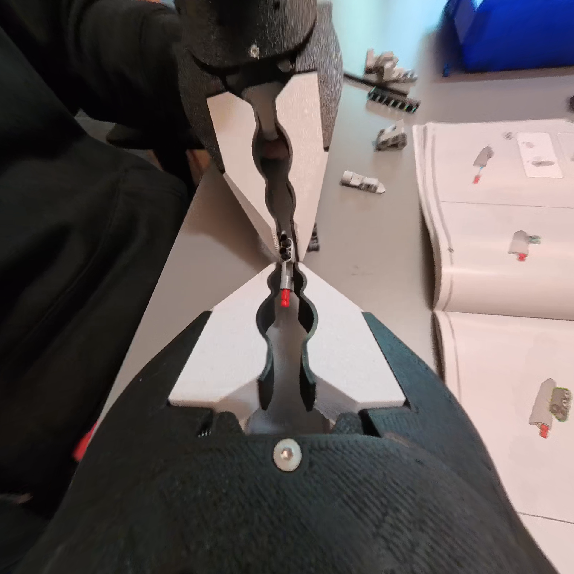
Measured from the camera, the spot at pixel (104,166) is 23 centimetres away.
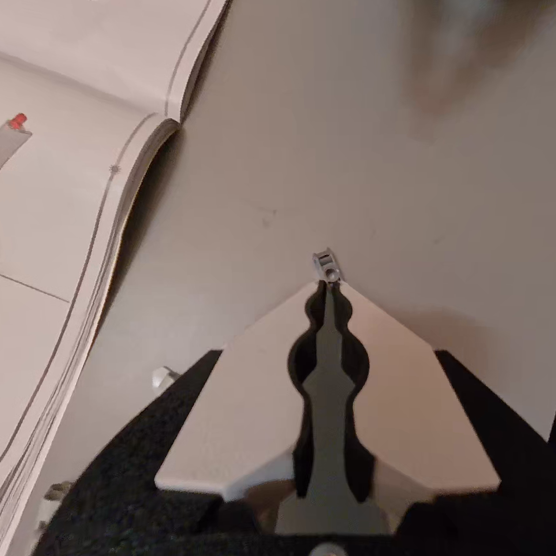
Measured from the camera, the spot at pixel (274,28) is 19 centimetres away.
